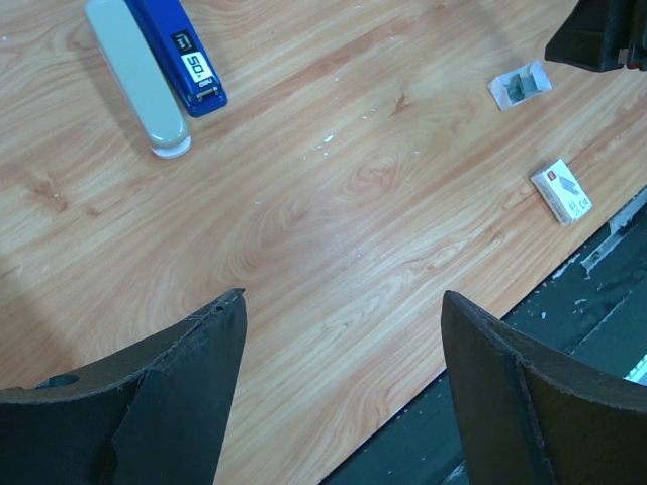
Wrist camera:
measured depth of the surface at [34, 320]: 30.2 centimeters.
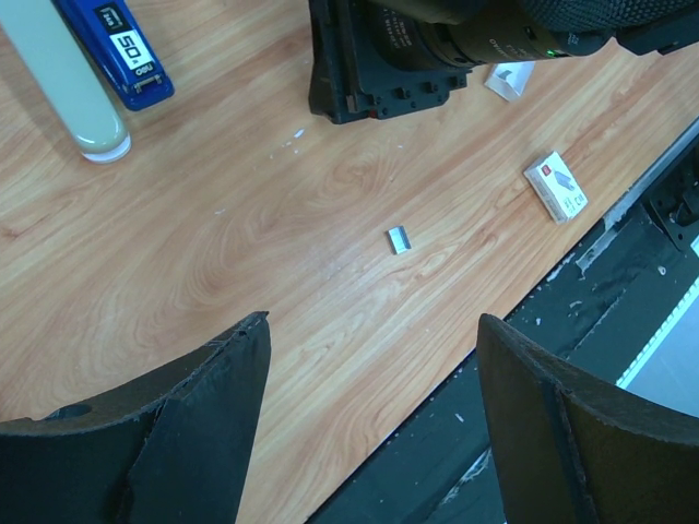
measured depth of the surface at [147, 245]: 30.5 centimeters.
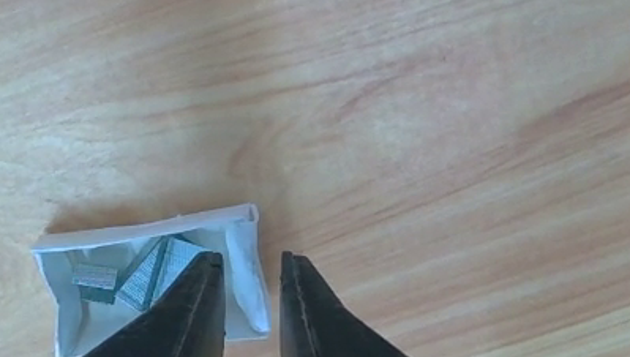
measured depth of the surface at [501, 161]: 17.2 centimeters.
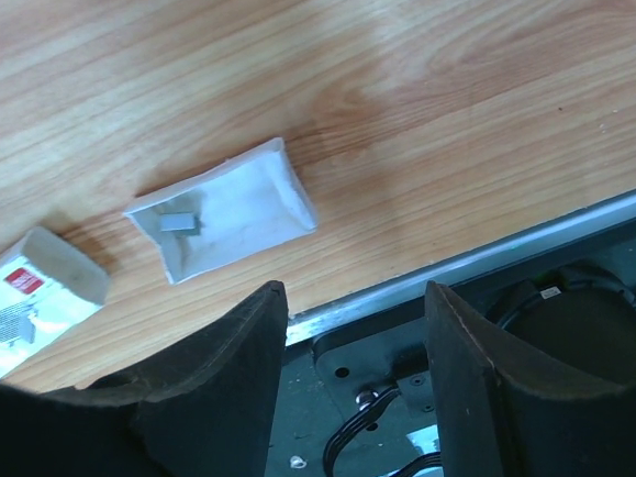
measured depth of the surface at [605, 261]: 17.9 centimeters.
